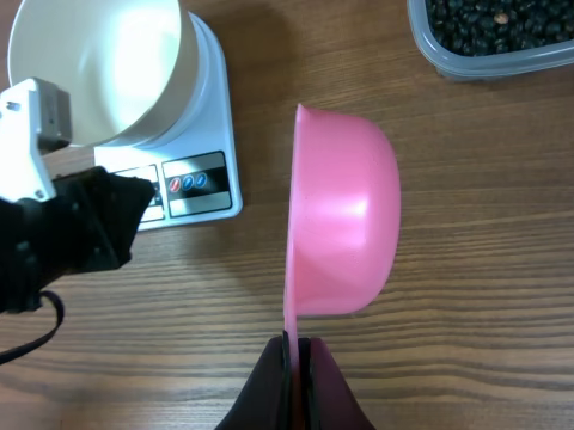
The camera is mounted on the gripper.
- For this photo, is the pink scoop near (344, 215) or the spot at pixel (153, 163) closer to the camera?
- The pink scoop near (344, 215)
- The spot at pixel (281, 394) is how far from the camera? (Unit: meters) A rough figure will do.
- 0.07 meters
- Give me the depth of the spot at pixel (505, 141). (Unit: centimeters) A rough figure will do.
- 31 centimeters
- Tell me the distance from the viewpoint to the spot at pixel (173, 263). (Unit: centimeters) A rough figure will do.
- 40 centimeters
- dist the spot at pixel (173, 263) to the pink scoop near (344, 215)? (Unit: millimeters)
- 334 millimeters
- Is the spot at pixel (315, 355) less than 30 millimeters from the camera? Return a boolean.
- False
